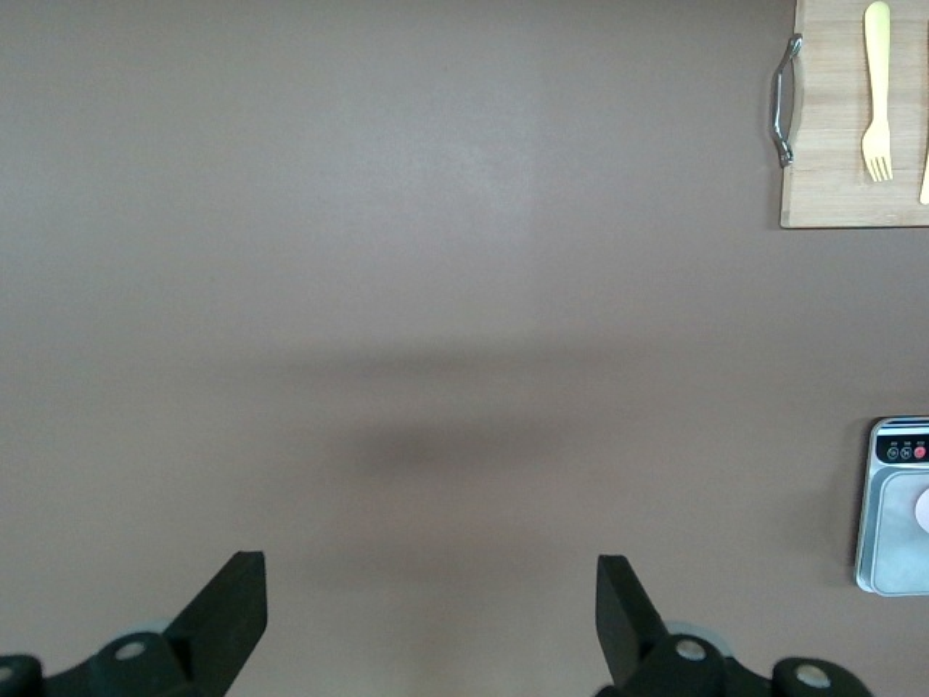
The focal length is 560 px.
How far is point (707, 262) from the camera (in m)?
0.57
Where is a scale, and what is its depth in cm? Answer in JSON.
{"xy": [891, 562], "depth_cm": 60.5}
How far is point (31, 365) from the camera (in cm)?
56.3
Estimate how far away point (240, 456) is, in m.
0.59
